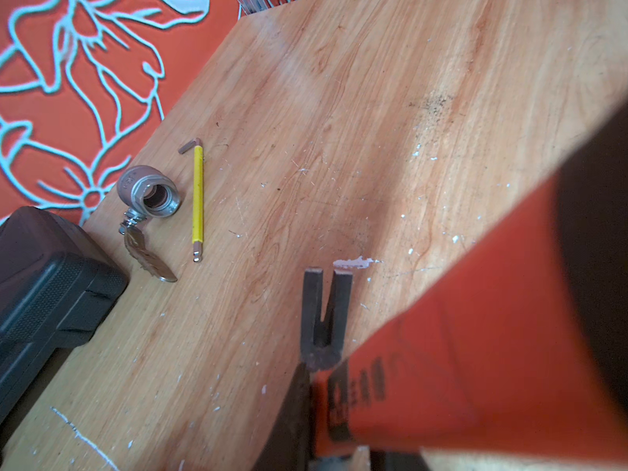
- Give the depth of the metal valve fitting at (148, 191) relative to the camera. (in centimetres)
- Roughly 29.2 centimetres
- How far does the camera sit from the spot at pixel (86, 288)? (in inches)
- Roughly 10.1 inches
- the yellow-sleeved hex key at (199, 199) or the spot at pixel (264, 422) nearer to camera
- The spot at pixel (264, 422)
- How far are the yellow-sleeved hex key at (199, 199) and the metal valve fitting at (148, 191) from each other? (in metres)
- Roughly 0.053 metres
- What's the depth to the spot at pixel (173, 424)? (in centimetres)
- Roughly 19.3 centimetres
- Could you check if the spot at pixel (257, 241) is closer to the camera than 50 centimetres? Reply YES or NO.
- YES
